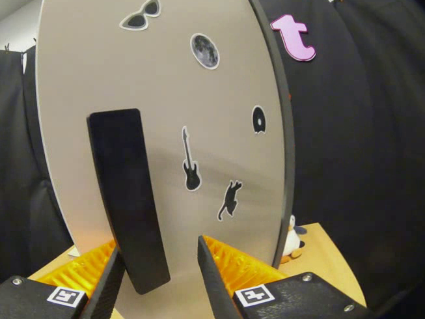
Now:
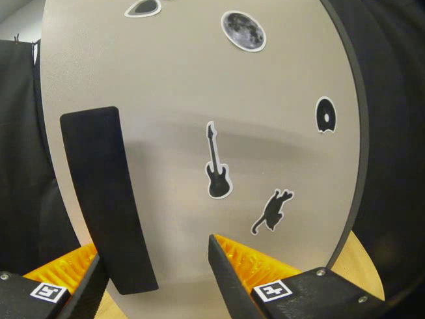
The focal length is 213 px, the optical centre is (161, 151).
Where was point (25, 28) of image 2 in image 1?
[13, 38]
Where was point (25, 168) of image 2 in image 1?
[15, 170]
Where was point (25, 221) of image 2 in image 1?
[16, 220]
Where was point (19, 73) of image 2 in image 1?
[10, 81]
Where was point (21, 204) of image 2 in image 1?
[12, 204]
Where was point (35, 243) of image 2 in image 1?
[26, 241]
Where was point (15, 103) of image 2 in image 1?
[6, 110]
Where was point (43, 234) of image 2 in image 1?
[33, 232]
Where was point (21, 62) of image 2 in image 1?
[12, 71]
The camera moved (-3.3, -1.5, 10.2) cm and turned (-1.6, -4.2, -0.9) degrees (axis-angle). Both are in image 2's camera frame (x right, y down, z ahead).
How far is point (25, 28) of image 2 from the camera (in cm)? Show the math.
In image 1: (13, 38)
Lens distortion: too large to triangulate
Estimated depth ≈ 100.7 cm
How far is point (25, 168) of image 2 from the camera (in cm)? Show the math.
In image 1: (15, 170)
Lens distortion: too large to triangulate
Estimated depth ≈ 88.6 cm
